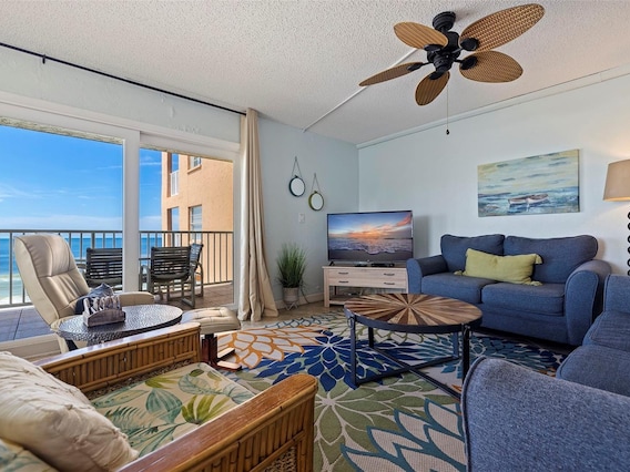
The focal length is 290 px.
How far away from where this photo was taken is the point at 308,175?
4231 mm

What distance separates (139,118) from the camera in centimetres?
282

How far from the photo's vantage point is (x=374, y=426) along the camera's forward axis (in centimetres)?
147

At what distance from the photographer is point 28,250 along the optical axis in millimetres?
1733

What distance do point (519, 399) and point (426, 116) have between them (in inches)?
148

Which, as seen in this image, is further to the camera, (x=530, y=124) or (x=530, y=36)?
(x=530, y=124)

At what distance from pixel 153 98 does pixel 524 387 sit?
11.5 feet

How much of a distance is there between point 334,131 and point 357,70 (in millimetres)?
1598

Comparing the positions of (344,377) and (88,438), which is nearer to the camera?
(88,438)

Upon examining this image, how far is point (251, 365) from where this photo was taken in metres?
2.15

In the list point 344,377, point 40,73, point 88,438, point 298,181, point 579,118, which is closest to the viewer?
point 88,438

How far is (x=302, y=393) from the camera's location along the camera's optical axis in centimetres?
79

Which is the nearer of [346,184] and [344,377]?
[344,377]

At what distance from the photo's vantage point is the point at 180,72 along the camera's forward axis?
2.61m

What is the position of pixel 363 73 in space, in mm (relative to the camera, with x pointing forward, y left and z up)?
(2629, -440, 1476)

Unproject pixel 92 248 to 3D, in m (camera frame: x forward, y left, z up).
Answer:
(3.07, 2.34, -0.13)

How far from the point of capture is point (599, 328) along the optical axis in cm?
146

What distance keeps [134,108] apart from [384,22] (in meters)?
2.35

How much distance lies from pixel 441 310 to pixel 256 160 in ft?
8.66

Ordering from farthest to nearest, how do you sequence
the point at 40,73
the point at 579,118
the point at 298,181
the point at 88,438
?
the point at 298,181, the point at 579,118, the point at 40,73, the point at 88,438

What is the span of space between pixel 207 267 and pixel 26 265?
3366 millimetres

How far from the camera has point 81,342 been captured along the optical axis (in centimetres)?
184

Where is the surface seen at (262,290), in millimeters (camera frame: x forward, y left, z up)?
(3496, 632, -661)
